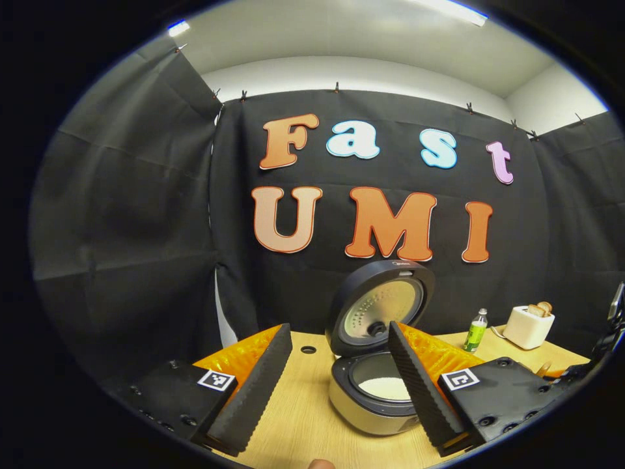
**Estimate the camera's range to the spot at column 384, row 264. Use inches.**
12.8 in

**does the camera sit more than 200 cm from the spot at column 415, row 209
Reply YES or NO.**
NO

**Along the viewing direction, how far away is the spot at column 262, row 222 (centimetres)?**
90.1 cm

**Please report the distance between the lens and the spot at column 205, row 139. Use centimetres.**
84.8 cm

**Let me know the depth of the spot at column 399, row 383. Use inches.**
13.8 in

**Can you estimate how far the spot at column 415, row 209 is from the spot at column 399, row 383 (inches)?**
27.8 in

